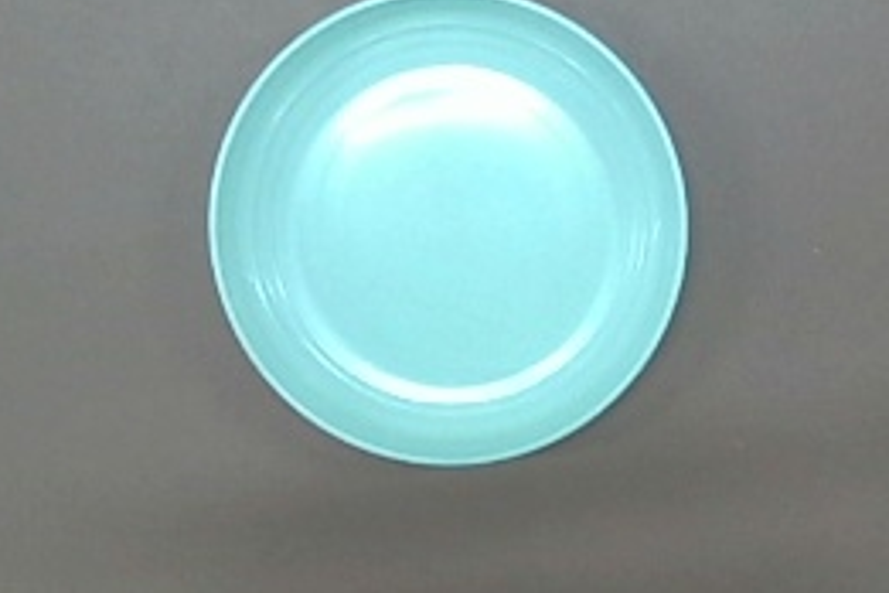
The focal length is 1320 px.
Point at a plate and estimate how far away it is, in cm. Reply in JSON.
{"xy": [451, 206], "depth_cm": 56.3}
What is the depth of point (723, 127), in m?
0.565
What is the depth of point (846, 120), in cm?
56.5
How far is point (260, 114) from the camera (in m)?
0.544
